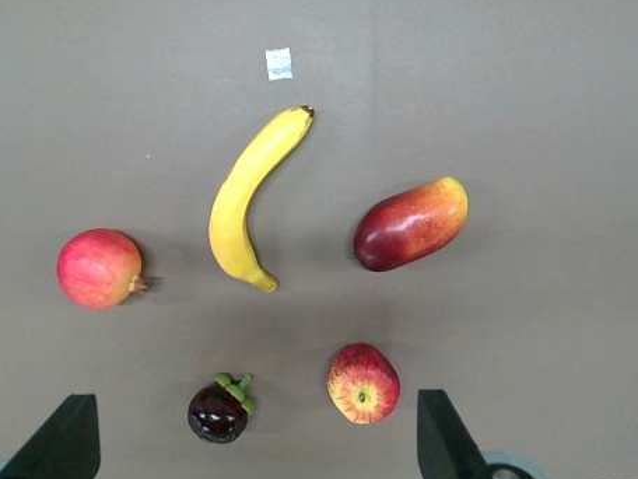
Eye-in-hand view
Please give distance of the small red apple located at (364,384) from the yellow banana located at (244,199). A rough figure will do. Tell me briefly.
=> Approximately 21 cm.
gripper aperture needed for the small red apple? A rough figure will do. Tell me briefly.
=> Looks like 7 cm.
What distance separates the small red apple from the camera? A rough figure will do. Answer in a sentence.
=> That's 51 cm.
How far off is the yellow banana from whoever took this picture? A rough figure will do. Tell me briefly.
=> Roughly 52 cm.
